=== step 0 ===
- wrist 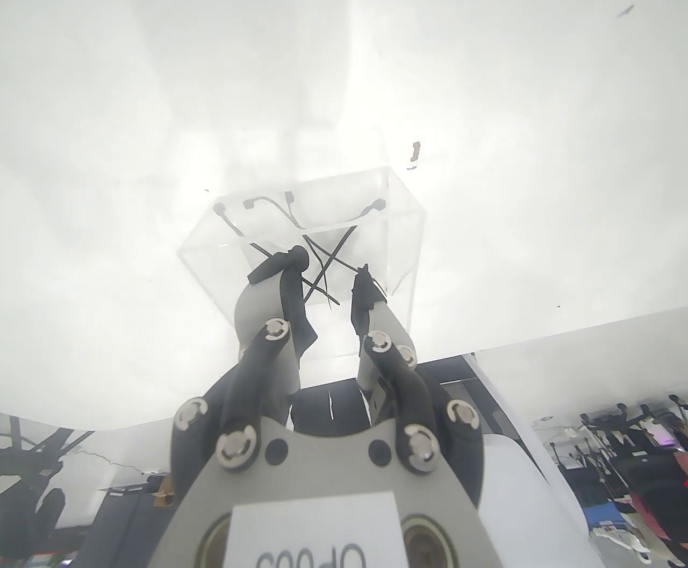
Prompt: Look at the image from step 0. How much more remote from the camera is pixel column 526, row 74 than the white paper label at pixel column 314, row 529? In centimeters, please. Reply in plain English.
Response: Measured from the camera, pixel column 526, row 74 sits behind the white paper label at pixel column 314, row 529 by 4.8 cm.

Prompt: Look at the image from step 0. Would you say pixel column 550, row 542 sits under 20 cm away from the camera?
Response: no

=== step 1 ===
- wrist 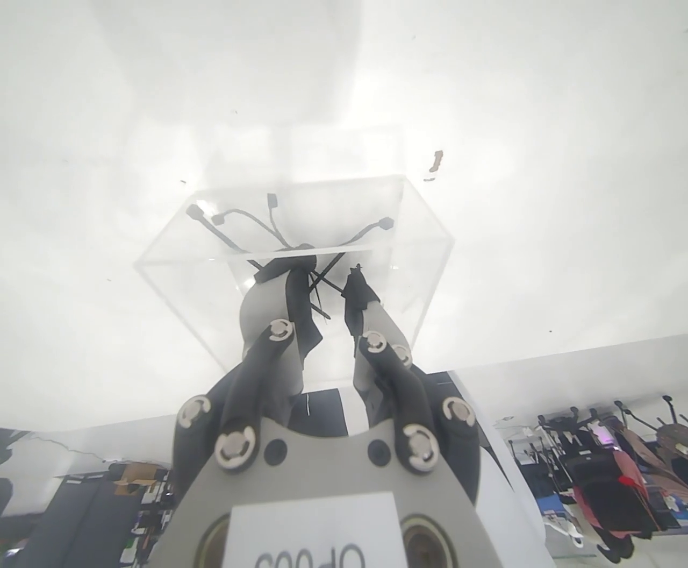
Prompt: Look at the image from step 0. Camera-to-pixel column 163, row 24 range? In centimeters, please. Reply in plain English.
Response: Pixel column 163, row 24 sits 8.1 cm from the camera.

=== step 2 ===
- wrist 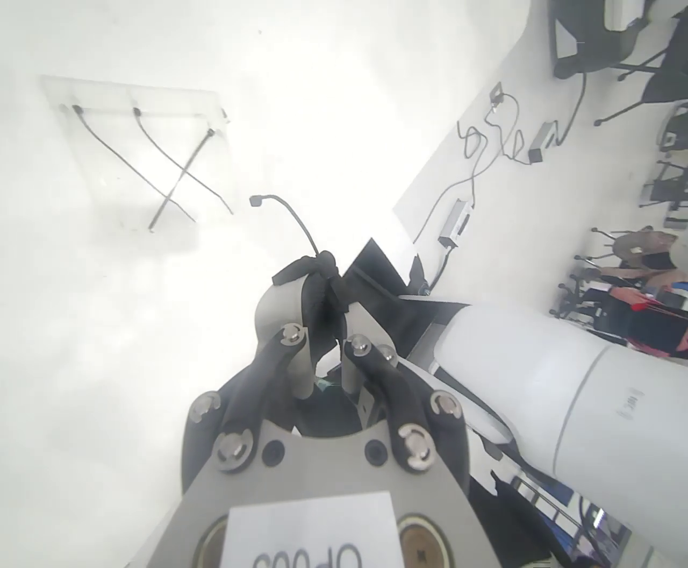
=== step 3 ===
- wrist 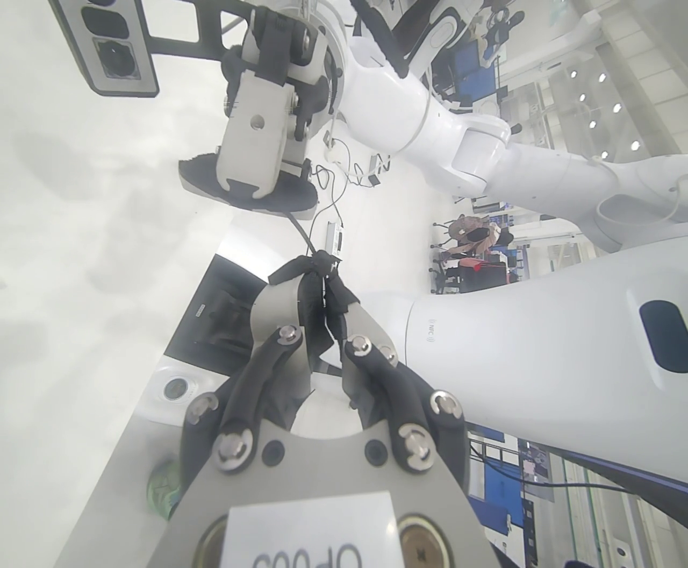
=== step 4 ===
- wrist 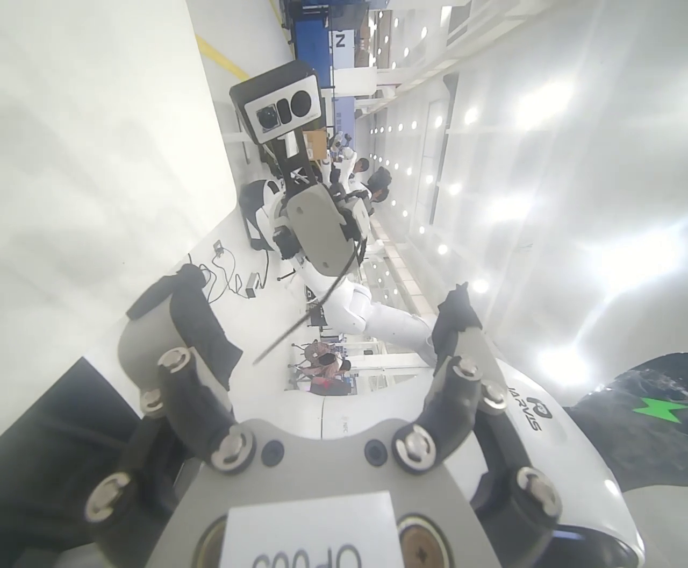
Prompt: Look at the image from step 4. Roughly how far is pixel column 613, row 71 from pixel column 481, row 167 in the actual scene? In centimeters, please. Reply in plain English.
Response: Straight-line distance, pixel column 613, row 71 to pixel column 481, row 167: 207.0 cm.

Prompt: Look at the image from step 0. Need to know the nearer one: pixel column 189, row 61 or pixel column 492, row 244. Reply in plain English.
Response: Comparing pixel column 189, row 61 and pixel column 492, row 244, the smaller distance from the camera belongs to pixel column 189, row 61.

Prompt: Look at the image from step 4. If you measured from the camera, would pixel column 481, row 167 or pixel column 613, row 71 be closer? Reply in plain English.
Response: Of the two, pixel column 481, row 167 and pixel column 613, row 71, the one nearest the camera is pixel column 613, row 71.

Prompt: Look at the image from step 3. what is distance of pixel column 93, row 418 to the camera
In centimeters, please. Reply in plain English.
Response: The range from the camera to pixel column 93, row 418 is 25.4 cm.

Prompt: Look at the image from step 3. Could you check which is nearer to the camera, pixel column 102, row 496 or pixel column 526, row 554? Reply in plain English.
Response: When pixel column 102, row 496 and pixel column 526, row 554 are compared by distance to the camera, the closer is pixel column 102, row 496.

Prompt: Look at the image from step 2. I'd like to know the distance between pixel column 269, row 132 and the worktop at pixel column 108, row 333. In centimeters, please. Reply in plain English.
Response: The worktop at pixel column 108, row 333 lies at a distance from pixel column 269, row 132 of about 23.7 cm.

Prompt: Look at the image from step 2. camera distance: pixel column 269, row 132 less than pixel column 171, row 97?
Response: no

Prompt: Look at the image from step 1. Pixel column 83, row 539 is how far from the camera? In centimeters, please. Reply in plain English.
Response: Pixel column 83, row 539 lies at roughly 259.2 cm from the camera.

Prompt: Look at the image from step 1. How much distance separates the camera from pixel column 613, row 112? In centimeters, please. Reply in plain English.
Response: The camera is separated from pixel column 613, row 112 by 8.7 cm.

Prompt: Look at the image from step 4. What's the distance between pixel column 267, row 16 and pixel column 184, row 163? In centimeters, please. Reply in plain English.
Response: The direct distance between pixel column 267, row 16 and pixel column 184, row 163 works out to 494.2 cm.

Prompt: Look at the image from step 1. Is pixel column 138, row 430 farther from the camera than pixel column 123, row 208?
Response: yes

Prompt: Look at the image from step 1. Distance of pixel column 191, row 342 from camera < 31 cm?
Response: yes

